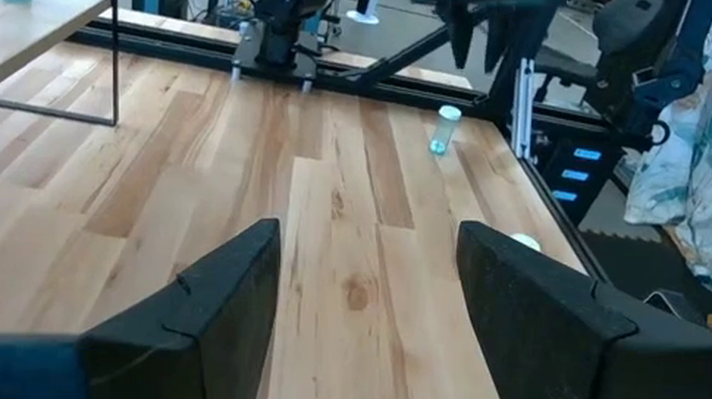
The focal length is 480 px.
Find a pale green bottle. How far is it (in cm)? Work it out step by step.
Location: (448, 131)
Edges: (432, 153), (453, 106)
Apparent span = √((453 - 432)² + (153 - 106)²) = 51 px
True span ≈ 6.9 cm
Distance from the camera = focal length × true span / apparent span = 480 × 6.9 / 51 = 64.9 cm
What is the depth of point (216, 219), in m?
0.45
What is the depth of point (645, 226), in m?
2.27
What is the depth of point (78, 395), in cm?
3.4
